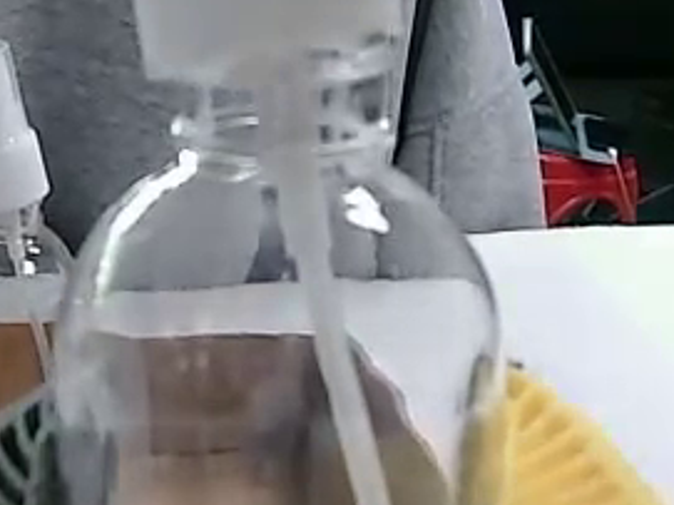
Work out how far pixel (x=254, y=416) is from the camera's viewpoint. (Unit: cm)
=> 9.1
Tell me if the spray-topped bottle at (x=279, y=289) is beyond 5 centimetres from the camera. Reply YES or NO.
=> YES.
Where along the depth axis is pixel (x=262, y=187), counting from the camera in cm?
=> 9.3
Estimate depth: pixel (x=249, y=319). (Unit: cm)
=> 9.1
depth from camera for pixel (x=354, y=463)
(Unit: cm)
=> 9.1
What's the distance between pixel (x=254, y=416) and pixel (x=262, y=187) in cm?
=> 1.9
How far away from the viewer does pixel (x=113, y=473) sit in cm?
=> 9.6
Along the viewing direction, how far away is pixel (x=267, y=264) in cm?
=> 9.1
